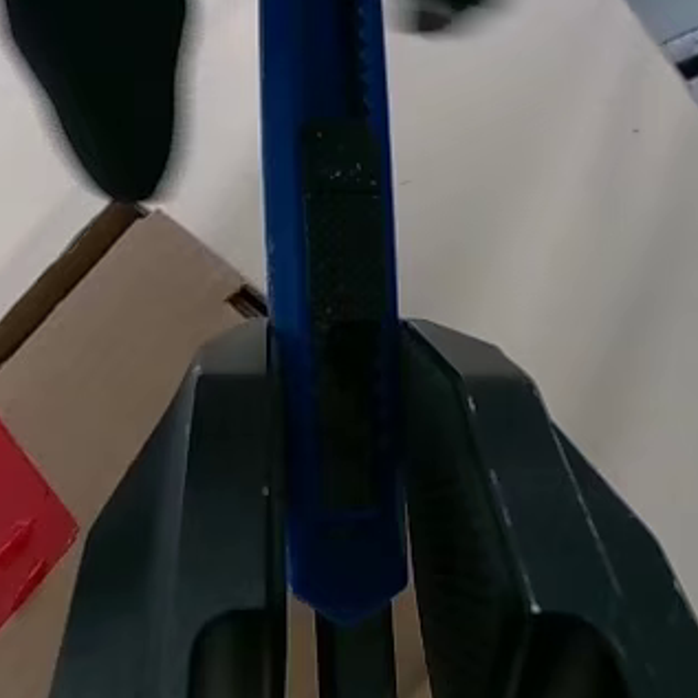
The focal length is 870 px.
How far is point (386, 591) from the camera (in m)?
0.090
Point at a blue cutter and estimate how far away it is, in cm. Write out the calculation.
Location: (324, 95)
Edge pixels: (265, 195), (391, 190)
Span in pixels = sqrt((391 - 265)^2 + (195 - 190)^2) = 126 px
Physical span: about 1.4 cm
Distance = focal length * physical span / span in pixels = 870 * 1.4 / 126 = 9.7 cm
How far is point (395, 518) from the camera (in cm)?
9.1
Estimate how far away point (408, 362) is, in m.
0.091
